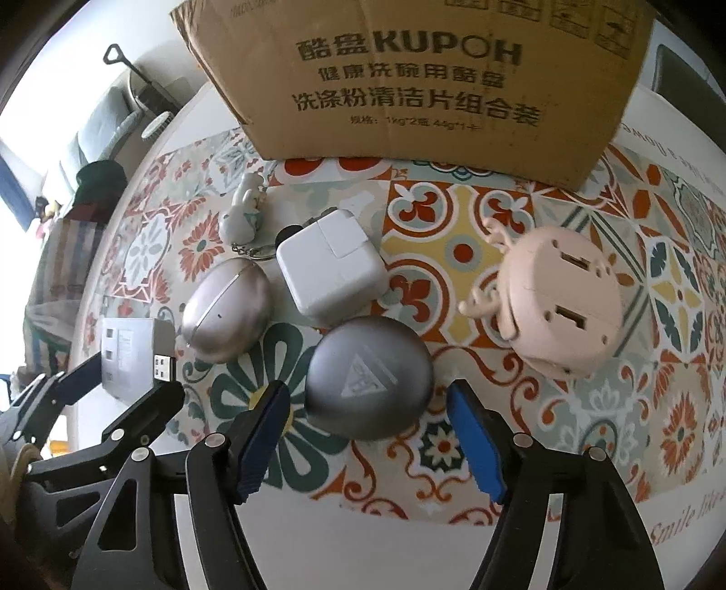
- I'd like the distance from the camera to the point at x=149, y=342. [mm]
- 108 mm
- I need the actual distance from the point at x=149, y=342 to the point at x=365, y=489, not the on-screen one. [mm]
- 130 mm
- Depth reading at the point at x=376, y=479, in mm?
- 119 mm
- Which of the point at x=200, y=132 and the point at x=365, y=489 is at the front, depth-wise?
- the point at x=365, y=489
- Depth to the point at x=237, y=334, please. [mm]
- 129 mm
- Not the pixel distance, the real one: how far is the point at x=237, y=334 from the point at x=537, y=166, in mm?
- 191 mm
